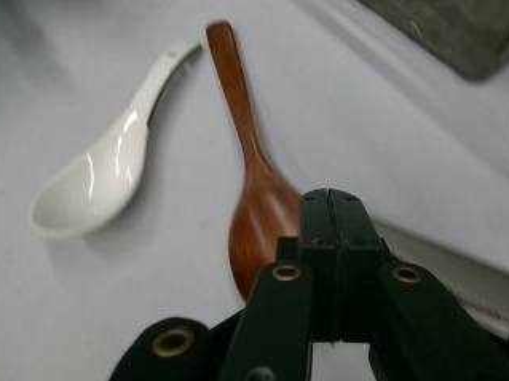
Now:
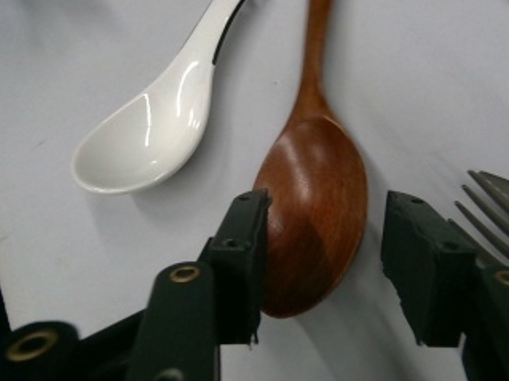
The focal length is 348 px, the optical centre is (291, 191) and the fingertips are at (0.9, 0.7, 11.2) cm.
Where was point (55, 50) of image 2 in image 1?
[15, 110]
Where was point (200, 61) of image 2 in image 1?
[137, 124]
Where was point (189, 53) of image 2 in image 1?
[128, 117]
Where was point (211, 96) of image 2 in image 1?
[145, 153]
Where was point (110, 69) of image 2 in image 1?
[64, 127]
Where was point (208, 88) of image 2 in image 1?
[143, 147]
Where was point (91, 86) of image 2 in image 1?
[47, 142]
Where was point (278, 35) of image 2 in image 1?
[203, 99]
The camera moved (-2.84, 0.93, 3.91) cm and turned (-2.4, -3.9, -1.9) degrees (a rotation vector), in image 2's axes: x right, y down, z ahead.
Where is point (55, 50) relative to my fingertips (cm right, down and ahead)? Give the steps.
Same point in image 1: (15, 110)
Lens distortion: small
Without the rotation = (15, 110) rotated by (2.4, 3.9, 1.9) degrees = (52, 90)
Shift in y = 90 - 50 = 40 px
Pixels from centre = 90 - 191 = -101 px
Depth = (focal length * move down - pixels from centre * move ahead) / shift = (348 * 0.93 - (-101) * 3.91) / 40 = (323.64 - (-394.91)) / 40 = 718.55 / 40 = 18.0 cm
Right of the camera: about -12.4 cm
Down from the camera: about -7.4 cm
Offset = (right, down, depth) - fingertips = (-12.4, -7.4, 18.0) - (0.9, 0.7, 11.2) = (-13.3, -8.1, 6.8) cm
Would the fingertips close on that exact spot? no
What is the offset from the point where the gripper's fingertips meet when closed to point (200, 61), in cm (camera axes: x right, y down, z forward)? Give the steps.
Same point in image 1: (137, 124)
Lens distortion: small
Without the rotation = (137, 124) rotated by (2.4, 3.9, 1.9) degrees = (166, 106)
Shift in y = 106 - 61 = 45 px
Pixels from centre = 106 - 191 = -85 px
Depth = (focal length * move down - pixels from centre * move ahead) / shift = (348 * 0.93 - (-85) * 3.91) / 45 = (323.64 - (-332.35)) / 45 = 655.99 / 45 = 14.6 cm
Right of the camera = (x - centre x) * depth / focal length = (200 - 291) * 14.6 / 348 = -3.8 cm
Down from the camera = (y - centre y) * depth / focal length = (61 - 191) * 14.6 / 348 = -5.5 cm
Offset = (right, down, depth) - fingertips = (-3.8, -5.5, 14.6) - (0.9, 0.7, 11.2) = (-4.7, -6.2, 3.4) cm
Would the fingertips close on that exact spot? no
